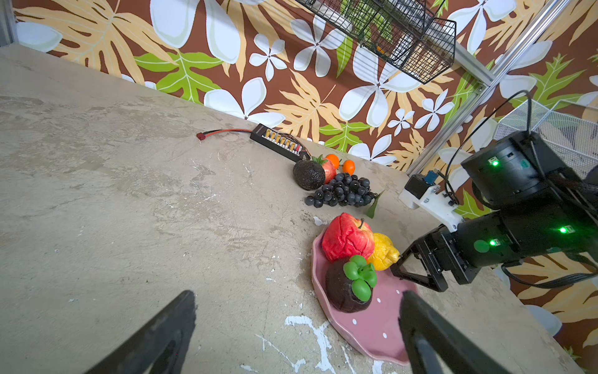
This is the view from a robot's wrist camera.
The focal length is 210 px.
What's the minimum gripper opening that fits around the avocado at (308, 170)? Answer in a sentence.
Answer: The breadth of the avocado at (308, 170) is about 2.7 in.
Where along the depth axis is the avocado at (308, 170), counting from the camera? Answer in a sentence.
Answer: Relative to the camera, the avocado at (308, 170) sits at a depth of 16.6 in.
